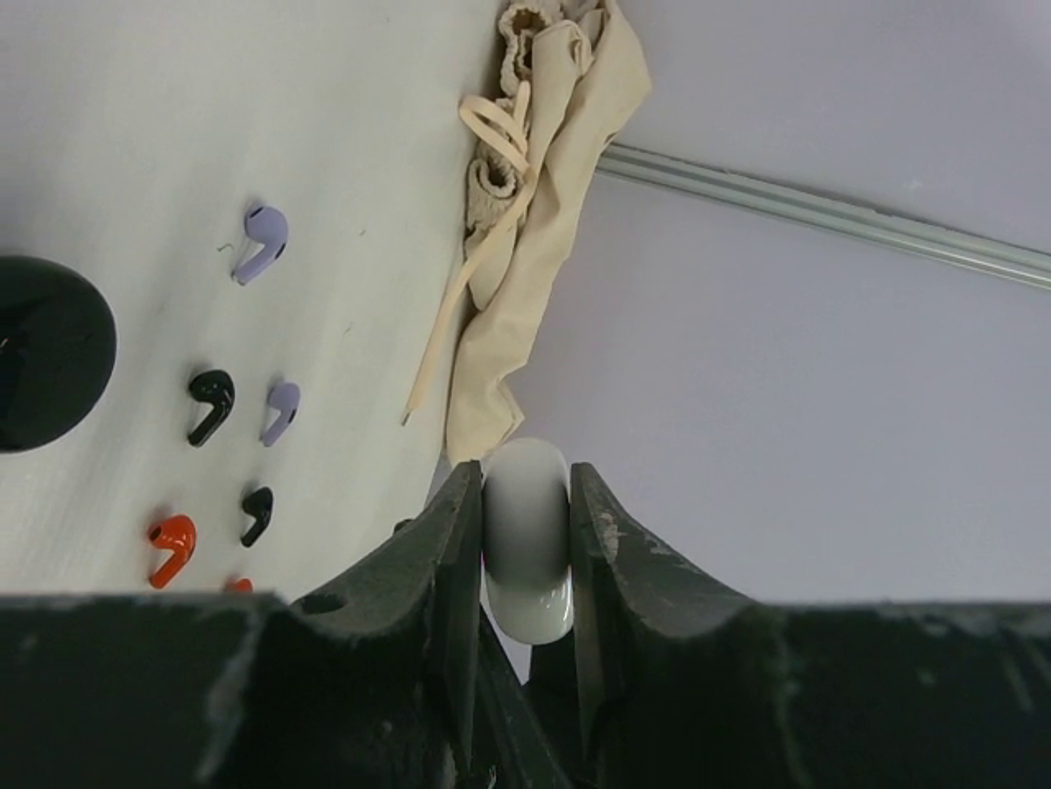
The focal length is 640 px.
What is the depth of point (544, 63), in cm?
50.2
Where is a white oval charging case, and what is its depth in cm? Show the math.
Pixel: (526, 567)
Edges: (527, 438), (527, 645)
Span in the image = 645 − 438 = 207 px
Real span ≈ 4.6 cm
Distance = focal length × real span ÷ span in the image = 640 × 4.6 ÷ 207 = 14.2 cm
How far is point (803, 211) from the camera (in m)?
0.795
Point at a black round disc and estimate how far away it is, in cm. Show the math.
Pixel: (41, 354)
Edges: (58, 265), (58, 436)
Span in the image = 436 − 265 = 171 px
Real span ≈ 4.4 cm
Distance = focal length × real span ÷ span in the image = 640 × 4.4 ÷ 171 = 16.5 cm
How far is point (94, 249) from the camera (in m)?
0.183
